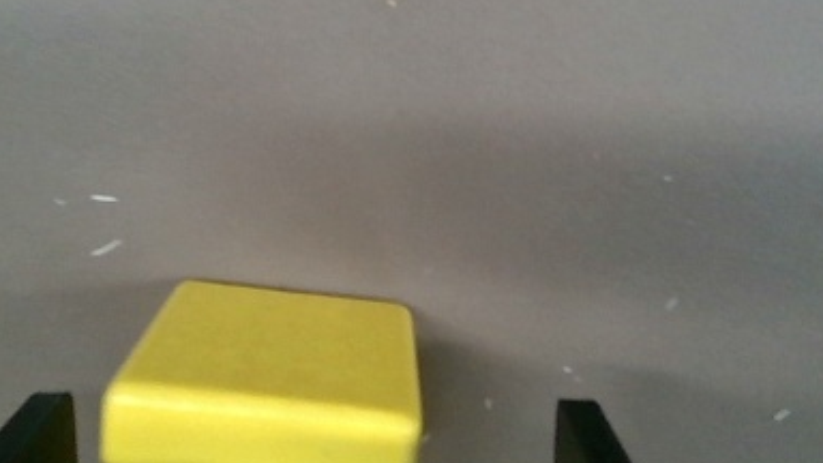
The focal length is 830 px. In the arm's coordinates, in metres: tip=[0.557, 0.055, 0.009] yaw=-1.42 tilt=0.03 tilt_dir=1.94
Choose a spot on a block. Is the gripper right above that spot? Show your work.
Block: pixel (262, 434)
Where the gripper would land: (323, 421)
Gap right in the image ≈ -0.007 m
Gap up in the image ≈ 0.014 m
Image right, in the arm's axes = (cos(yaw), sin(yaw)) = (cos(-1.42), sin(-1.42)) = (0.150, -0.989)
Image up, in the arm's axes = (-sin(yaw), cos(yaw)) = (0.989, 0.150)
Move = gap right × image right + gap up × image up = -0.007 × (0.150, -0.989) + 0.014 × (0.989, 0.150) = (0.013, 0.009) m
New position = tip + move = (0.557, 0.055) + (0.013, 0.009) = (0.570, 0.064) m
Length of the move = √(0.013² + 0.009²) = 0.016 m
Lined up (within 0.02 m)? 0.016 < 0.02, so yes
